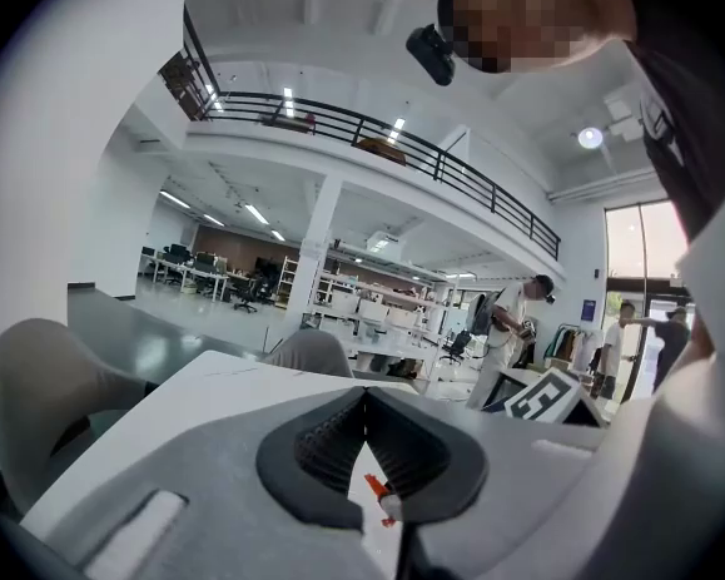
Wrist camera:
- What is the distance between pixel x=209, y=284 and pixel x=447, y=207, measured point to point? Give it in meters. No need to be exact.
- About 6.8 meters.
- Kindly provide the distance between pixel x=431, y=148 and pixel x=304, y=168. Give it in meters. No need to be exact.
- About 2.1 meters.
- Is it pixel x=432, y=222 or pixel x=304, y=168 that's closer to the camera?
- Pixel x=304, y=168.
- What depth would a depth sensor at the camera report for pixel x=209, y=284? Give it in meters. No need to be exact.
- About 5.2 meters.
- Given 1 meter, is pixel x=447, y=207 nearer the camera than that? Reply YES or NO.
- NO.
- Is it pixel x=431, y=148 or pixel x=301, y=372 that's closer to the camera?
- Pixel x=301, y=372.
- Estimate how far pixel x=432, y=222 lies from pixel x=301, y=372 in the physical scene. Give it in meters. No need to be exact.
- About 2.8 meters.
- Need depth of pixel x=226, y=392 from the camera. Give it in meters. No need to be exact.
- About 0.3 meters.
